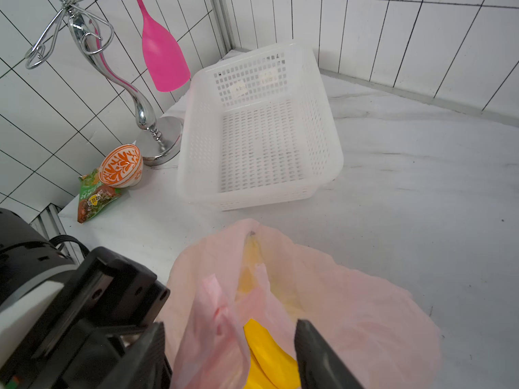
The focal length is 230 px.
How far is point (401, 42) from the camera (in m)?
0.438
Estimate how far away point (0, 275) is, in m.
0.133
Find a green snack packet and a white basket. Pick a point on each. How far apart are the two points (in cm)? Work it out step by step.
Green snack packet: pixel (96, 198), depth ≈ 54.2 cm
White basket: pixel (260, 141), depth ≈ 52.9 cm
Offset across the image ≈ 40.5 cm
Depth offset = 54.2 - 52.9 = 1.3 cm
Total distance = √(offset across the image² + depth offset²) = √(40.5² + 1.3²) = 40.5 cm
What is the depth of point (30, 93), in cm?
49.0
